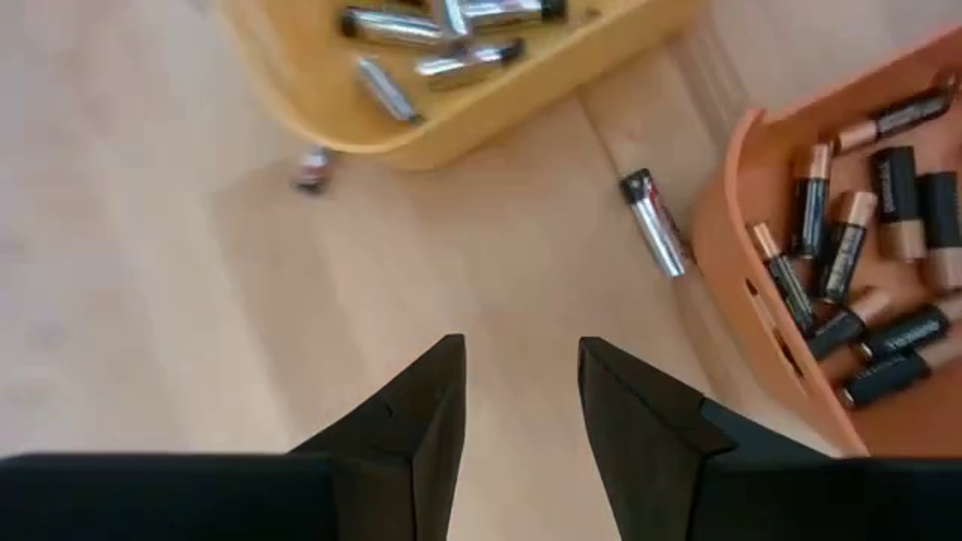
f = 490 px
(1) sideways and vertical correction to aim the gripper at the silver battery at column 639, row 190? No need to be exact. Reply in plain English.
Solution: Move 6 centimetres right and 2 centimetres up to align with the silver battery at column 639, row 190.
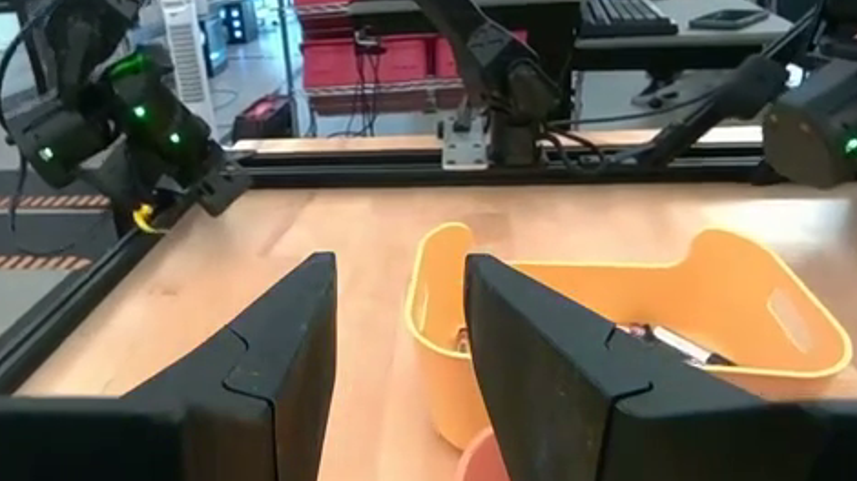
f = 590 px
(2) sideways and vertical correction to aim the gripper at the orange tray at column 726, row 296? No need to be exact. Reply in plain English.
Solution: Move 22 centimetres right and 14 centimetres down to align with the orange tray at column 726, row 296.
